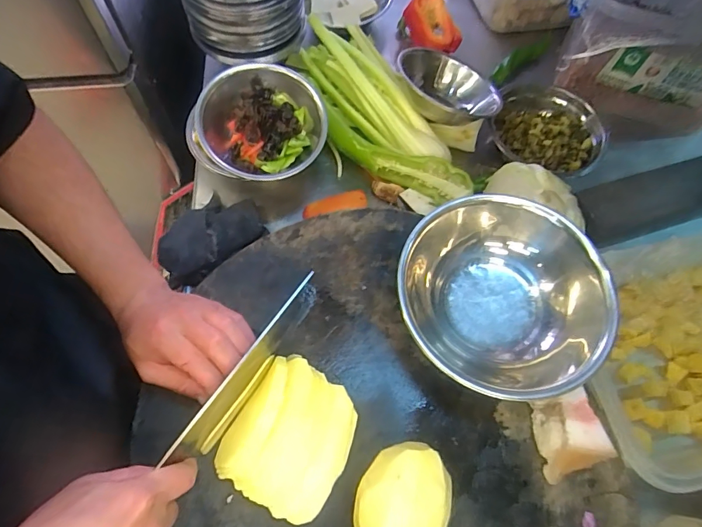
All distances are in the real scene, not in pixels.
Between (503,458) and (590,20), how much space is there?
1.846ft

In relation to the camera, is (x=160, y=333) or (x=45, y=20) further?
(x=45, y=20)

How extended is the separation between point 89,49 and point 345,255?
42.2 cm

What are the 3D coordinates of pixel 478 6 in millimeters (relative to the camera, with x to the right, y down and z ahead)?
(226, -458, 764)

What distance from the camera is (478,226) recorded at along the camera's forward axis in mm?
429

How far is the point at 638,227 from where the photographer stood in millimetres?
565

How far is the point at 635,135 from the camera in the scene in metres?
0.682

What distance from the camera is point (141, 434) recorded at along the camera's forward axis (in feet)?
1.267

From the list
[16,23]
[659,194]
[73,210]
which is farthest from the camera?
[659,194]

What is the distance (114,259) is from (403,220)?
0.947 ft

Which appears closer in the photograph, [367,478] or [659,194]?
[367,478]

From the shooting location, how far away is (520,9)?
0.729 meters

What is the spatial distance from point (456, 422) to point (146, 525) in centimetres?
25.8

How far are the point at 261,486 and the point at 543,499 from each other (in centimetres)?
23.9

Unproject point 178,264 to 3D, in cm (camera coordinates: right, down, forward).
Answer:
(-20.8, 0.2, 51.7)

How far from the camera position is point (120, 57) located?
56.6 centimetres

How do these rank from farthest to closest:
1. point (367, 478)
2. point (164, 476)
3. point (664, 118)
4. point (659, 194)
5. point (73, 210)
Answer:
point (664, 118) > point (659, 194) > point (73, 210) > point (367, 478) > point (164, 476)

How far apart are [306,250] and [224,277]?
0.091 m

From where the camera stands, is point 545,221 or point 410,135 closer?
point 545,221

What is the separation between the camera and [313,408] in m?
0.374

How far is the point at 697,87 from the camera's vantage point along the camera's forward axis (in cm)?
60.4

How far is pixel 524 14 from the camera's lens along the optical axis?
0.735 m

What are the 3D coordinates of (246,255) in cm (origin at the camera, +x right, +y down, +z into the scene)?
(-11.1, -0.9, 45.5)
